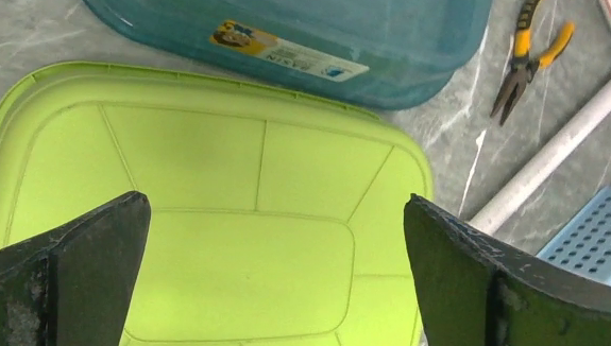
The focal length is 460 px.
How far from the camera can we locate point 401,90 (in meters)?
0.424

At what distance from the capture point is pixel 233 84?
0.380 metres

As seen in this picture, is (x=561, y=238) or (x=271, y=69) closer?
(x=271, y=69)

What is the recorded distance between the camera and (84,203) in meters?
0.269

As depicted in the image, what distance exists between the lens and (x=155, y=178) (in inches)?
11.19

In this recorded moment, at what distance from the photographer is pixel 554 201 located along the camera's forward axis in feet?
1.823

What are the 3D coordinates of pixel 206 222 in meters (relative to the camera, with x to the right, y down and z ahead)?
(-0.065, 0.032, 0.300)

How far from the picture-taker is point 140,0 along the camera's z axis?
32.5 cm

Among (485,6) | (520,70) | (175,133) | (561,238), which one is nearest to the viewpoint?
(175,133)

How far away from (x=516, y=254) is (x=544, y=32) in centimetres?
52.6

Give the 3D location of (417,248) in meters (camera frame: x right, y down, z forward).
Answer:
(0.032, 0.022, 0.134)

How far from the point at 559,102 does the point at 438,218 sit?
1.694 feet

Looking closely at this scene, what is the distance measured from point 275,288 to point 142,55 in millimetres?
203

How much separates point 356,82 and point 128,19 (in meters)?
0.195

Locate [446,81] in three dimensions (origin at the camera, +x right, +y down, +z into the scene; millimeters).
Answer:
(139, -91, 451)

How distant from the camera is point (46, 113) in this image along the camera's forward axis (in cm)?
25.6

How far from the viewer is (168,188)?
0.945 feet

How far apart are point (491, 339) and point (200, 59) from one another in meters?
0.329

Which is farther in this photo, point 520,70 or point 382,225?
point 520,70

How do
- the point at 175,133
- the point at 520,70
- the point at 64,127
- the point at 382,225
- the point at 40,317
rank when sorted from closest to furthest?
the point at 40,317 → the point at 64,127 → the point at 175,133 → the point at 382,225 → the point at 520,70

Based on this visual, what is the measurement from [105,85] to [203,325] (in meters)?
0.165

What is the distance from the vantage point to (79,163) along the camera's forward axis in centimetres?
26.5

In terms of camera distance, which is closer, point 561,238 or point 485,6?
point 485,6
